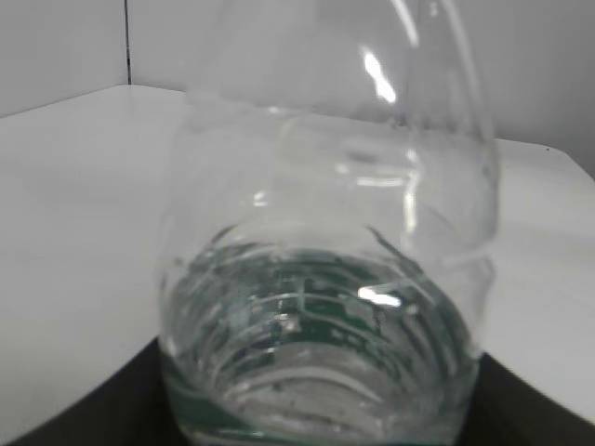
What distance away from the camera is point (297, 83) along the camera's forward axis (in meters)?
0.503

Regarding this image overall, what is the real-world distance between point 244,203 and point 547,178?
288mm

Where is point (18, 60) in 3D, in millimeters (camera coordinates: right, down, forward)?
(-277, -146, 457)

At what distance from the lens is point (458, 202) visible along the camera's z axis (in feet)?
1.190

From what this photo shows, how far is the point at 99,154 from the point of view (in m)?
0.391

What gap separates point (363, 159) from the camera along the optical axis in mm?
425

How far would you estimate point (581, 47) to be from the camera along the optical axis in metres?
0.457

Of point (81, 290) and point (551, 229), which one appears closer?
point (81, 290)

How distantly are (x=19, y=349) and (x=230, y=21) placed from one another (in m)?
0.459

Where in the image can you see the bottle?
(325, 280)

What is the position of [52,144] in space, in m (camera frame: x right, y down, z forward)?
(-0.212, -0.055, 0.399)

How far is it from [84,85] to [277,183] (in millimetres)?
333

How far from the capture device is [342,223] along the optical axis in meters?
0.316

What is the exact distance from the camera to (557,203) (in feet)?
1.249

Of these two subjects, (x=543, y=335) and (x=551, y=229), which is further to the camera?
(x=551, y=229)

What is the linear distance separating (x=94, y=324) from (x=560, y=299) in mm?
243

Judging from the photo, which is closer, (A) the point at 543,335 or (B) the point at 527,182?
(A) the point at 543,335

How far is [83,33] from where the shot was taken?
534 mm
